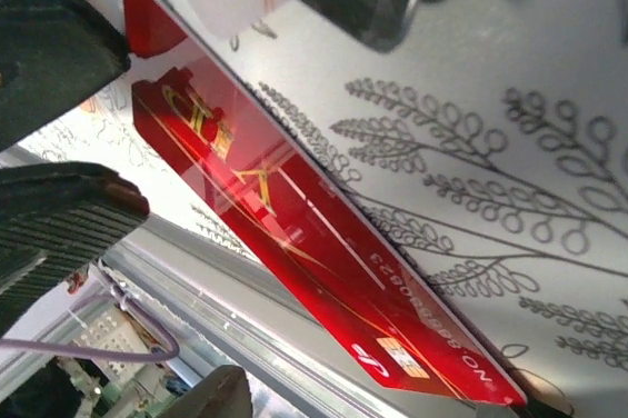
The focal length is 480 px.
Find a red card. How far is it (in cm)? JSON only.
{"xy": [205, 121], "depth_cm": 7.8}
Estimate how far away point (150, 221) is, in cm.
21.5
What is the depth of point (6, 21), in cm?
6.7
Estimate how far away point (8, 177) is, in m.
0.062
